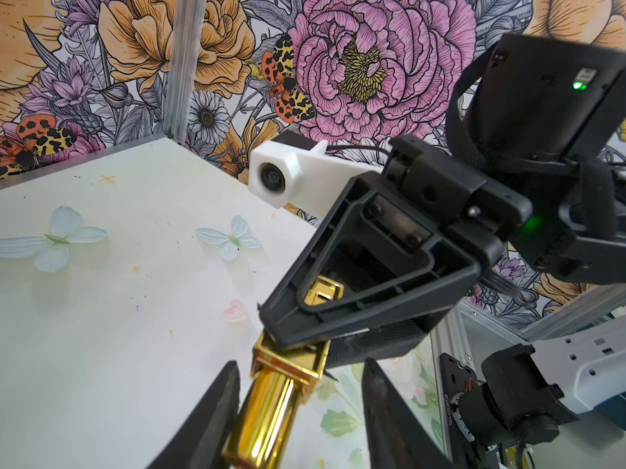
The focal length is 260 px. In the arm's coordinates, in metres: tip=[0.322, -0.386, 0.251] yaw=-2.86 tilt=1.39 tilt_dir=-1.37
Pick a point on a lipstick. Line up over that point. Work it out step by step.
Lipstick: pixel (267, 410)
Going straight down, the gripper lands at: (303, 375)
Gap right in the picture ≈ -0.014 m
Gap up in the picture ≈ -0.015 m
Picture right, in the arm's axes = (cos(yaw), sin(yaw)) = (cos(-2.86), sin(-2.86)) = (-0.961, -0.278)
Picture up, in the arm's axes = (-sin(yaw), cos(yaw)) = (0.278, -0.961)
Move = gap right * picture right + gap up * picture up = -0.014 * (-0.961, -0.278) + (-0.015) * (0.278, -0.961) = (0.009, 0.018) m
Target = tip + move = (0.322, -0.386) + (0.009, 0.018) = (0.331, -0.368) m
Length of the move = sqrt(0.009^2 + 0.018^2) = 0.02012 m
Lined up before moving (within 0.02 m)? 0.02012 >= 0.02, so no
